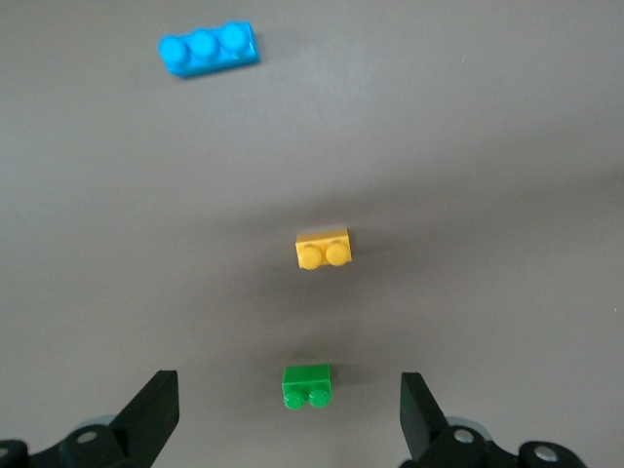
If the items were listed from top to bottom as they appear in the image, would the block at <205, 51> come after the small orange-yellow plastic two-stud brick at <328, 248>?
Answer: no
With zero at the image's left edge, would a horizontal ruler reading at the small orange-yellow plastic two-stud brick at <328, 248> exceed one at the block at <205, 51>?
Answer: yes
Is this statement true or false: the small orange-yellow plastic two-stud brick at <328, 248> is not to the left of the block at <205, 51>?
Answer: true
